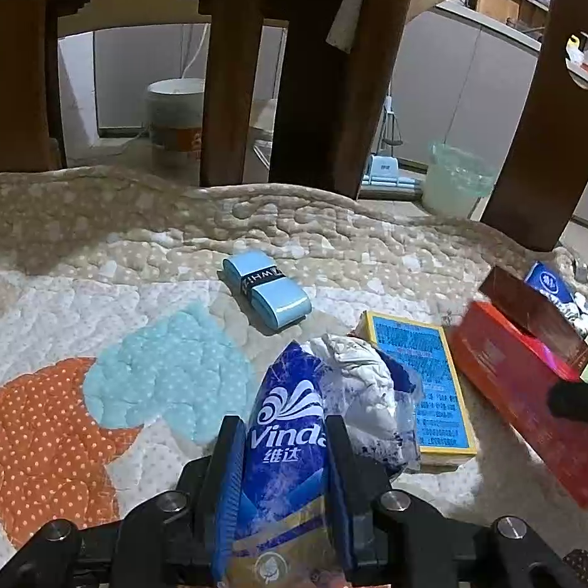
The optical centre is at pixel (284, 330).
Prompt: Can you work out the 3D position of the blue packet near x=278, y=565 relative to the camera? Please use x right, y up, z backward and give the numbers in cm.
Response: (-0.2, -6.4, -8.9)

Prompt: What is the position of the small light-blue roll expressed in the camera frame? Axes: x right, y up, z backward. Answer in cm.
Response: (-1.9, 3.2, -23.7)

